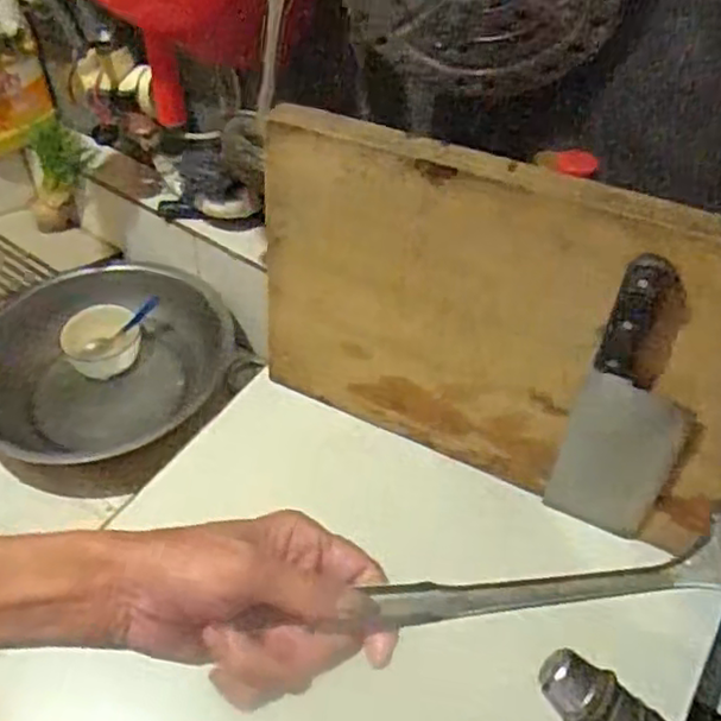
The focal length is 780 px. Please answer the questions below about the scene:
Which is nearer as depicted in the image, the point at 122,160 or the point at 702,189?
the point at 702,189

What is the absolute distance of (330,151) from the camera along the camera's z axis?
611 millimetres

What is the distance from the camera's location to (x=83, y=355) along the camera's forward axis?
109.7 cm

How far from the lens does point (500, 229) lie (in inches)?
23.14

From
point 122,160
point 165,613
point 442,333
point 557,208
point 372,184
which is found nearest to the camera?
point 165,613

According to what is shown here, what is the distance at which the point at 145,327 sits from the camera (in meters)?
1.136

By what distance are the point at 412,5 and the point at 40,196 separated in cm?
85.0

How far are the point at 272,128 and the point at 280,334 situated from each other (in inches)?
8.81

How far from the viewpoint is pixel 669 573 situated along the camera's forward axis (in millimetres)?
363

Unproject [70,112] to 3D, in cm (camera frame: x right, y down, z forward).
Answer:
(-46.4, -39.9, 118.7)

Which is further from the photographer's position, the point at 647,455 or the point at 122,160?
the point at 122,160

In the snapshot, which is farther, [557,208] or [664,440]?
[664,440]

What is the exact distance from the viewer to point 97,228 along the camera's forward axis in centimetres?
125.2

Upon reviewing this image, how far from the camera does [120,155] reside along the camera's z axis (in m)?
1.183

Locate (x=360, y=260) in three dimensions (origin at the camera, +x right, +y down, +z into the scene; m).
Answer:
(0.000, -0.090, 0.676)

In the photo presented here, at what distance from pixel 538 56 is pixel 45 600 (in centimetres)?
52.5

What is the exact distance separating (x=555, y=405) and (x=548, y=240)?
160mm

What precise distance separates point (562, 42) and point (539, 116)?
0.080 metres

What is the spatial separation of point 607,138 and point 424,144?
17.8 centimetres

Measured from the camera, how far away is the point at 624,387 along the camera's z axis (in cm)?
62.3

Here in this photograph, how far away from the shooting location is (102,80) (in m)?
0.959

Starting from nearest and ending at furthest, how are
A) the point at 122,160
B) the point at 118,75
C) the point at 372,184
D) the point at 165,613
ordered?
the point at 165,613
the point at 372,184
the point at 118,75
the point at 122,160

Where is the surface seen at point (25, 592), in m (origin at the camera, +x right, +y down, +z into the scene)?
(-0.157, 0.106, 0.370)
